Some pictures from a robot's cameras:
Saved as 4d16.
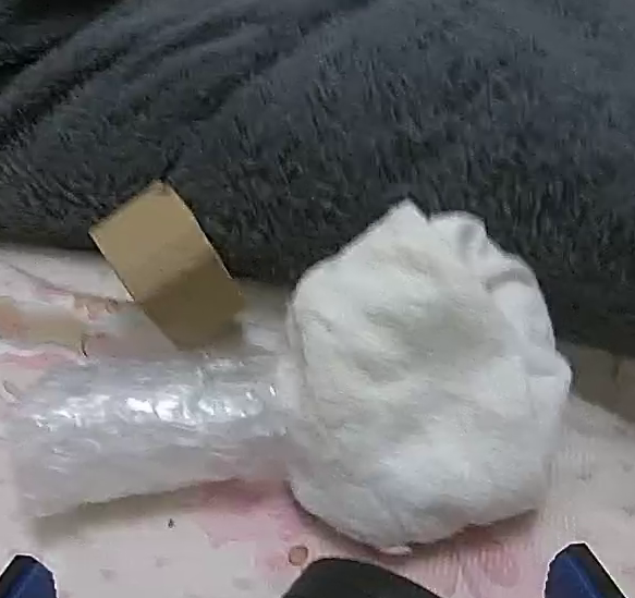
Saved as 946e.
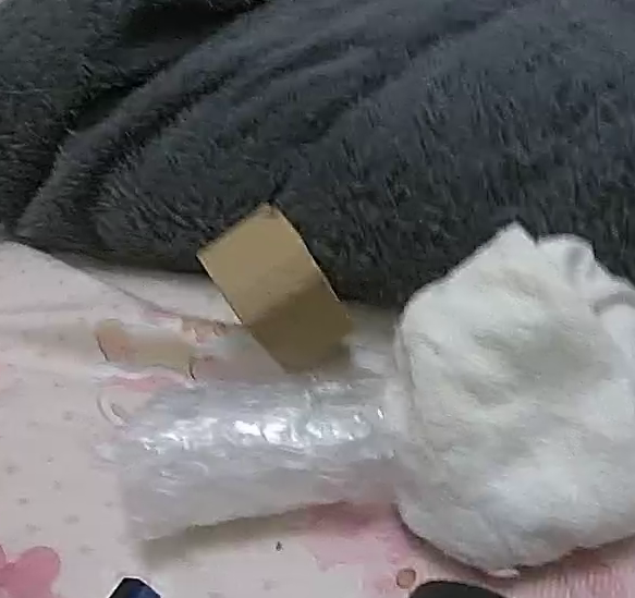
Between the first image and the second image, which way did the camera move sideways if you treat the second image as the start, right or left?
Right
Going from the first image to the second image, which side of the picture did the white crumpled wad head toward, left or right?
Right
